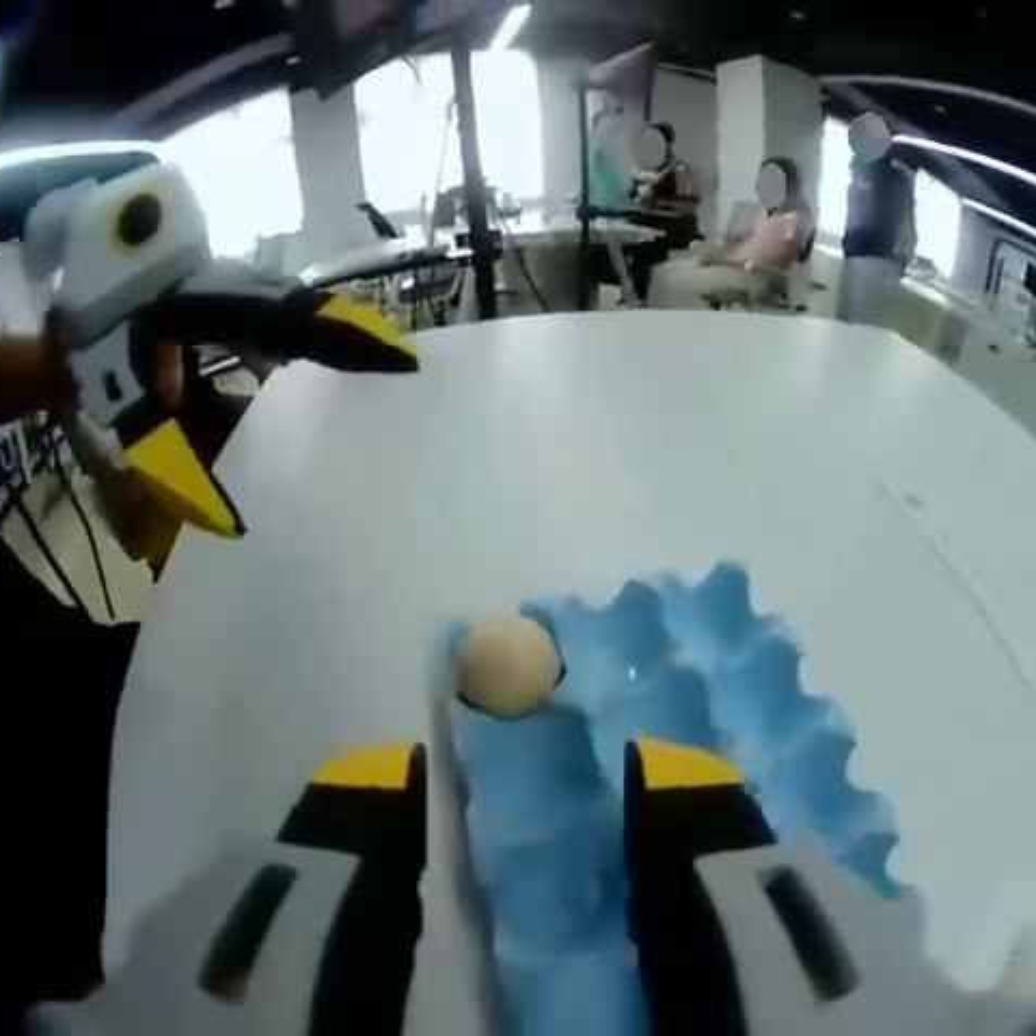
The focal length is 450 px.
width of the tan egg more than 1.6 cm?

Yes.

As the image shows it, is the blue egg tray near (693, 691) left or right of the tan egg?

Right.

